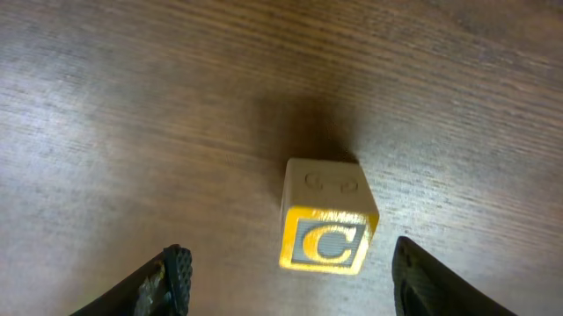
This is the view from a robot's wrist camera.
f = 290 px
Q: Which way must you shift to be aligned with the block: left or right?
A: right
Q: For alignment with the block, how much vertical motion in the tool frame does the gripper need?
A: up 17 mm
